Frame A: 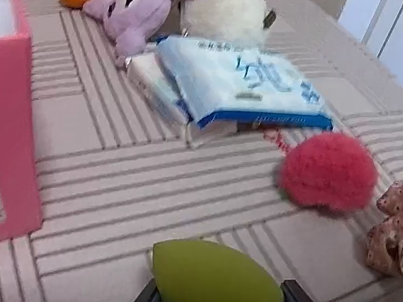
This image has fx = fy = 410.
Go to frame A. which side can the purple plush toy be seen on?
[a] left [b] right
a
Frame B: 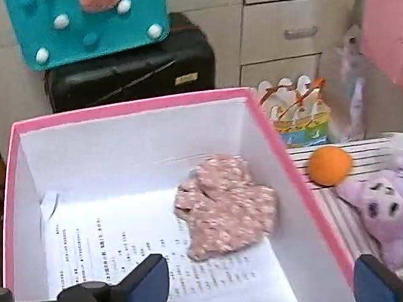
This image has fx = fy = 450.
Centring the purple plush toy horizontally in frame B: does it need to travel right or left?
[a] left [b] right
a
